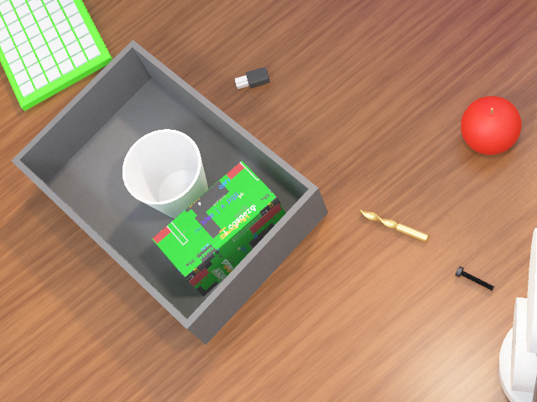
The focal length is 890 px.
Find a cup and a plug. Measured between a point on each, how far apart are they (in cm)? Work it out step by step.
Cup: at (165, 172), depth ≈ 104.1 cm
Plug: at (253, 79), depth ≈ 106.7 cm
Offset in the image plane ≈ 15.3 cm
Depth offset = 106.7 - 104.1 = 2.6 cm
Straight-line distance = √(offset in the image plane² + depth offset²) = √(15.3² + 2.6²) = 15.5 cm
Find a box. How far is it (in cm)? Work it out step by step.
Position in the image: (220, 228)
Opposite edges: (177, 267), (268, 188)
Size in the image = √((268 - 177)² + (267 - 188)²) = 121 px
Real size ≈ 12.7 cm
Depth = focal length × real size / size in the image = 890 × 12.7 / 121 = 93.4 cm
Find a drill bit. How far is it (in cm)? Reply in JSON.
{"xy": [397, 226], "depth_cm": 96.8}
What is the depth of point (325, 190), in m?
1.010
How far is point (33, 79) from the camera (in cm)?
112.6
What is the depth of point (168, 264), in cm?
101.2
